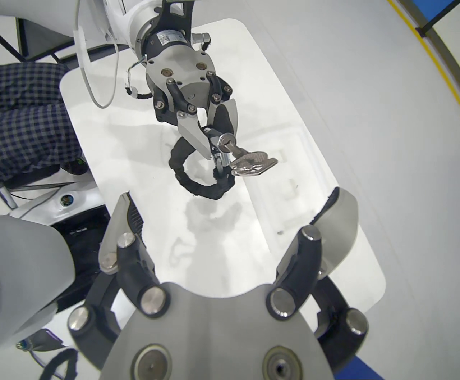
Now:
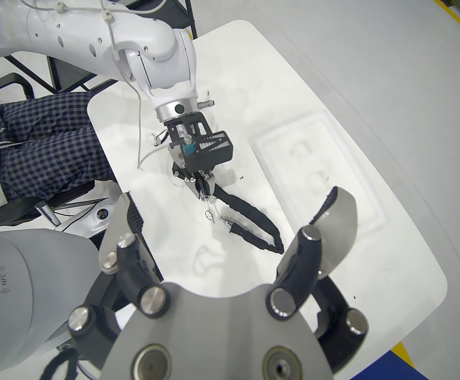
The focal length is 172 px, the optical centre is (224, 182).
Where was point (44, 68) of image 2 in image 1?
[10, 29]
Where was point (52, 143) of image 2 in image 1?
[15, 118]
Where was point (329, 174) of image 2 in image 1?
[298, 182]
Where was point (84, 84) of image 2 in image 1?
[56, 53]
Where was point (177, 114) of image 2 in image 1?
moved
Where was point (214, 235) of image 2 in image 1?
[189, 227]
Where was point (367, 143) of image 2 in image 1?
[331, 153]
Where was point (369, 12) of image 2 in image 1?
[352, 31]
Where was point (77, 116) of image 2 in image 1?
[46, 89]
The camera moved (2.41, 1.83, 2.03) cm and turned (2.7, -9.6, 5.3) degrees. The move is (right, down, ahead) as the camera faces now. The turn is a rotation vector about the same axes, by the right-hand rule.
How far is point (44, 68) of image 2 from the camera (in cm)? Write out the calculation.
Match in image 1: (10, 29)
Lens distortion: too large to triangulate
Estimated depth ≈ 129.0 cm
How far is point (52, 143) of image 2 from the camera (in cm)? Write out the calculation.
Match in image 1: (15, 118)
Lens distortion: too large to triangulate
Estimated depth ≈ 56.3 cm
